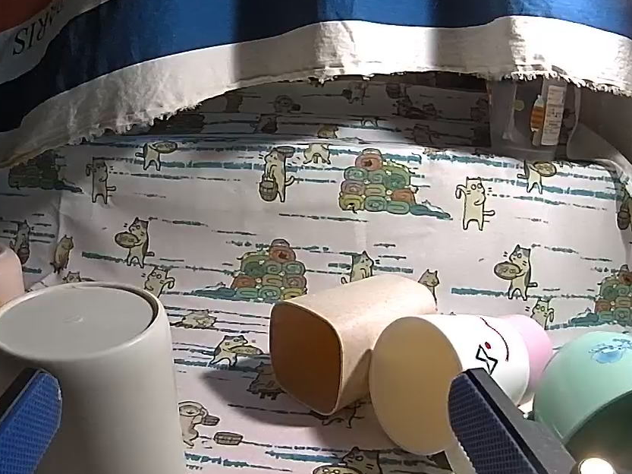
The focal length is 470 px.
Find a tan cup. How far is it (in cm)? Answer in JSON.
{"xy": [322, 334], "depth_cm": 27.1}
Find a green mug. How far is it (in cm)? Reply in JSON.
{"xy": [608, 396], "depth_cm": 15.2}
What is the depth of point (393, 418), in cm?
25.1
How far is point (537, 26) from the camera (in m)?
0.32
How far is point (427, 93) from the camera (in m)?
0.56
